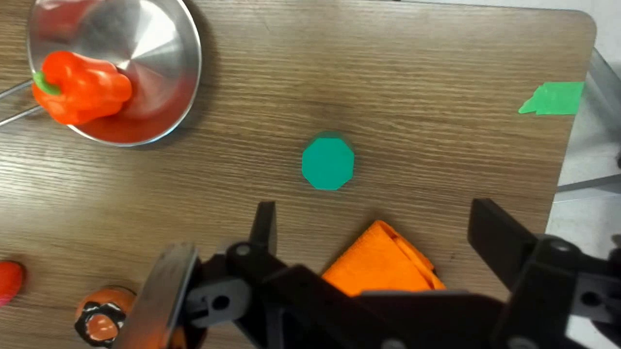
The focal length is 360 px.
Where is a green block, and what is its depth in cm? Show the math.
Location: (327, 164)
Edges: (302, 161), (354, 161)
Apparent size = 354 - 302 = 52 px
Physical size ≈ 4.0 cm
Depth = focal length × physical size / apparent size = 360 × 4.0 / 52 = 27.7 cm
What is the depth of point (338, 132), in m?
0.288
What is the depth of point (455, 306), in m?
0.092
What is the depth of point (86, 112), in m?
0.256
